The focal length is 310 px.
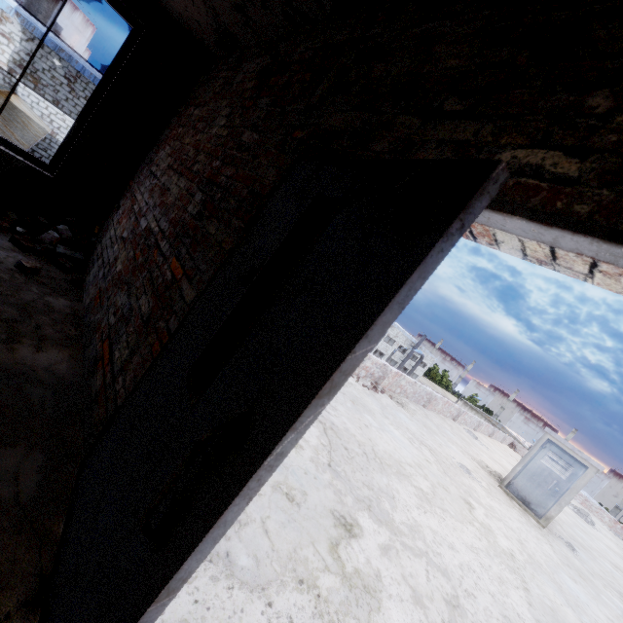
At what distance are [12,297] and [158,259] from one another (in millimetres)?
1476

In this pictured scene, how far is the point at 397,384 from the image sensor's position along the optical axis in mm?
11750

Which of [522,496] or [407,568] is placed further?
[522,496]

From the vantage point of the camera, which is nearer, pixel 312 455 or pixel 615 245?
pixel 615 245

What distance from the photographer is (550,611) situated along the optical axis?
14.3ft

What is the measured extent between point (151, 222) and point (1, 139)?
2613 millimetres

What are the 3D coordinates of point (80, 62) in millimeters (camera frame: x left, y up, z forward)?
(12606, 13561, 16984)

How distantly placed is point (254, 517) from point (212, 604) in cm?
70

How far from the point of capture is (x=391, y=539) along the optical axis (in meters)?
3.32

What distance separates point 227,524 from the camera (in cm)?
78

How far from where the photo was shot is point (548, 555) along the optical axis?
6691 mm

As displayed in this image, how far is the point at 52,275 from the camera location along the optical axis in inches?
134

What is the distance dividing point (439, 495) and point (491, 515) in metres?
2.06

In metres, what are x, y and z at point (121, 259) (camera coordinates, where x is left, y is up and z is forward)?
(1.89, 0.52, 3.09)

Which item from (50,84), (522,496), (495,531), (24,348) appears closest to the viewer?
(24,348)

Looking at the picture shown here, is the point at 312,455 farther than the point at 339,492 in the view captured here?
Yes

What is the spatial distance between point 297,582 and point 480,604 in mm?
2640

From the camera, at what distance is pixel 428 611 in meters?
2.74

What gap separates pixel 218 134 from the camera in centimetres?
268

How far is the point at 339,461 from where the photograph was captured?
407 cm

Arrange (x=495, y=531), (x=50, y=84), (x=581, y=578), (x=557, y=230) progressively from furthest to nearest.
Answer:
(x=50, y=84), (x=581, y=578), (x=495, y=531), (x=557, y=230)

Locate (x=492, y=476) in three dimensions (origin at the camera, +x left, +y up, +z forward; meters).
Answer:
(-5.96, -5.45, 10.28)

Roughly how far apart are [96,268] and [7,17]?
846 inches
